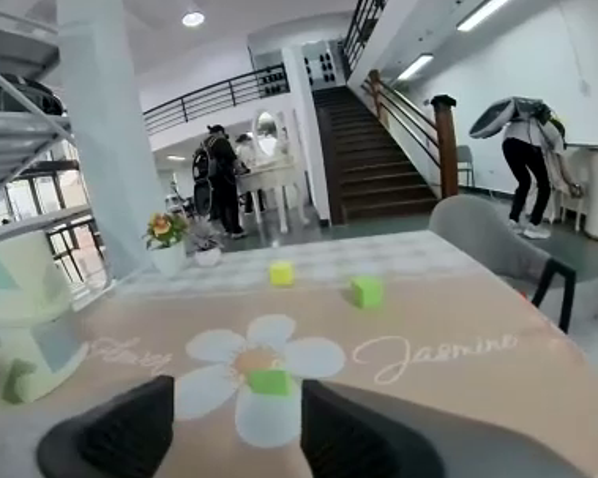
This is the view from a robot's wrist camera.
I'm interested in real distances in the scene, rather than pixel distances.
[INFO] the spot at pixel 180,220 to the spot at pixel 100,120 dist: 0.606 m.
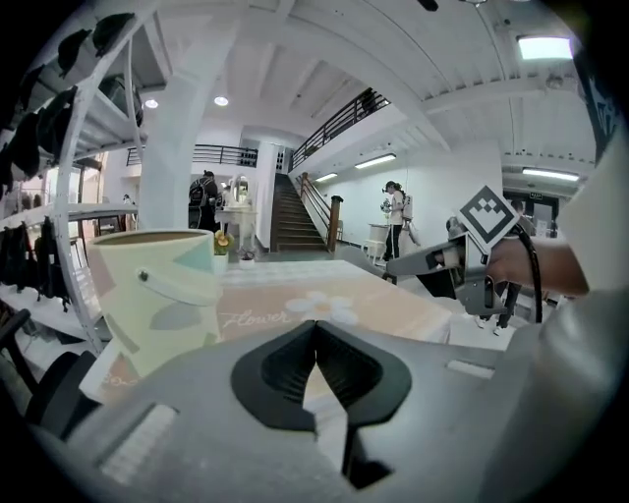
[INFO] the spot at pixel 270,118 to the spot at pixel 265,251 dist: 5.314 m.
